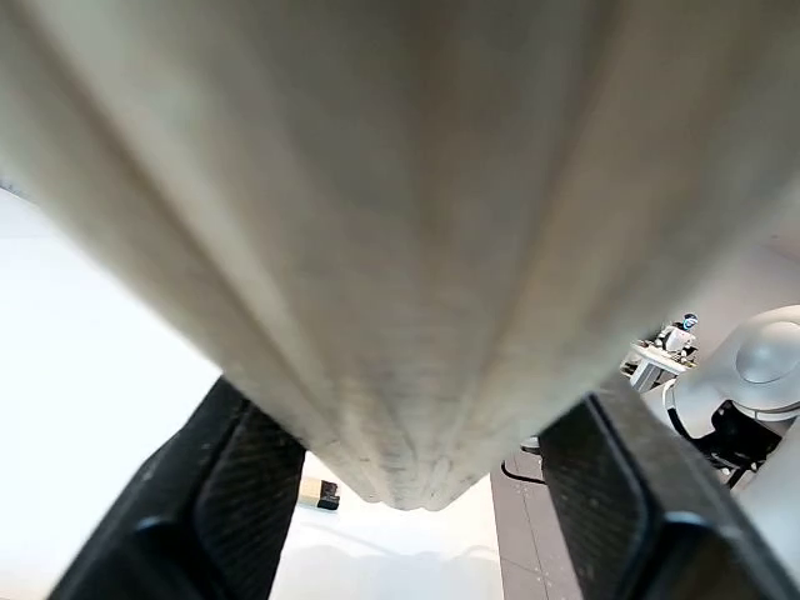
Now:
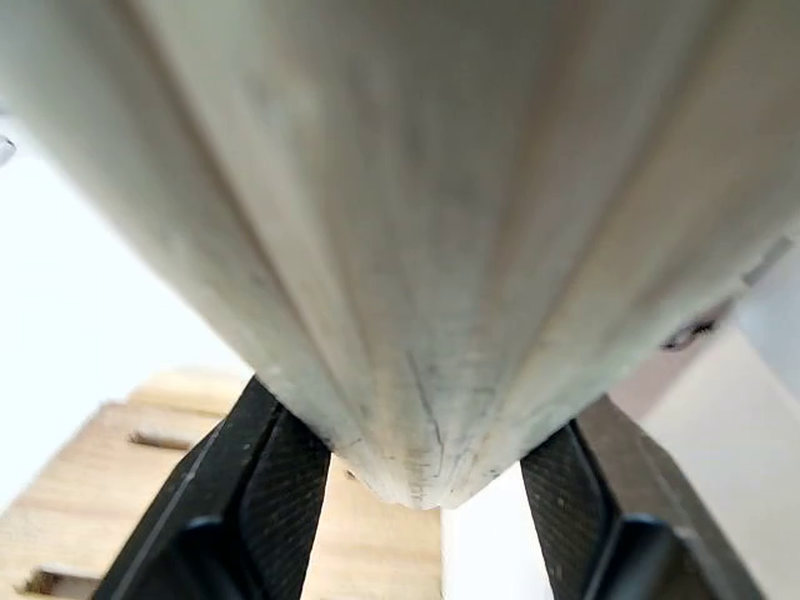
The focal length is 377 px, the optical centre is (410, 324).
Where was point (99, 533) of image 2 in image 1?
out of view
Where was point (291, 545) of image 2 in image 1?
on the gripper
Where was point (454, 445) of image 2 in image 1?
moved
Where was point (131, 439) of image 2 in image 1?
out of view
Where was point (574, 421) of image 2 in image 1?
on the gripper
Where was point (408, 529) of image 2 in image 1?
out of view
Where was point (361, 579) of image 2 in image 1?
out of view
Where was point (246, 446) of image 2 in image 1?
on the gripper
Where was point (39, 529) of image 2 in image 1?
out of view
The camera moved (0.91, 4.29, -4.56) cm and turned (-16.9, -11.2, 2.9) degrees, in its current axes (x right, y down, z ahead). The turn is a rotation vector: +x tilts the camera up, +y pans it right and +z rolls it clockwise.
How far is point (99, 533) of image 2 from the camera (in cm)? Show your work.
Match in image 1: out of view, so can't triangulate
Estimated depth: about 20.6 cm
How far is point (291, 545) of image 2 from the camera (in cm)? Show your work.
Match in image 1: it moves with the camera, so can't triangulate
Estimated depth: about 6.6 cm
